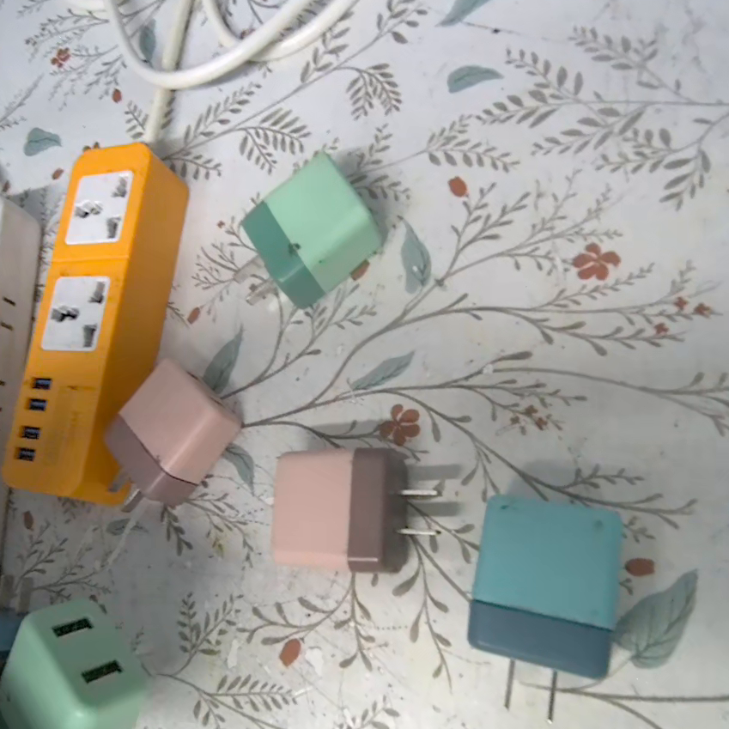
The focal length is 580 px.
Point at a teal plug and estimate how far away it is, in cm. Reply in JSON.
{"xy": [310, 230], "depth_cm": 23.3}
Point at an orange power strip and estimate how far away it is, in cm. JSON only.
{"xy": [98, 326], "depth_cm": 26.2}
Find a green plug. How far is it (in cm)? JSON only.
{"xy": [69, 695], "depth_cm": 16.4}
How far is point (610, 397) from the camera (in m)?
0.204
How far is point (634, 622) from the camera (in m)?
0.188
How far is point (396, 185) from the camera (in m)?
0.253
